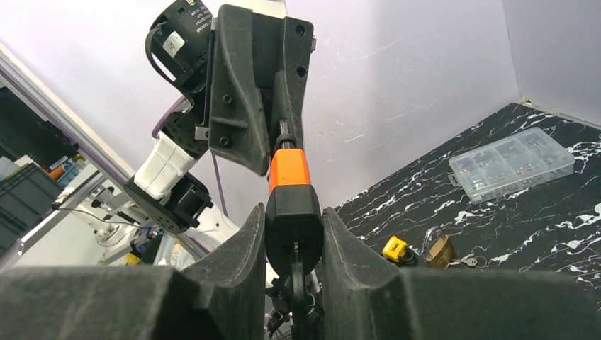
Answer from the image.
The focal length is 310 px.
1. distance from camera to the spot at (470,256) (centimetres)?
58.7
2. Is the gap between the camera and the spot at (217,196) smaller than 40cm? Reply YES or NO.
NO.
3. Would the spot at (492,248) be farther from the viewpoint than the spot at (439,51)? Reply YES or NO.
NO.
4. depth check: the spot at (488,111) vs the spot at (130,69), which is farther
spot at (488,111)
5. What depth would a depth sensor at the camera report for the spot at (584,127) (centimetres)?
67.7
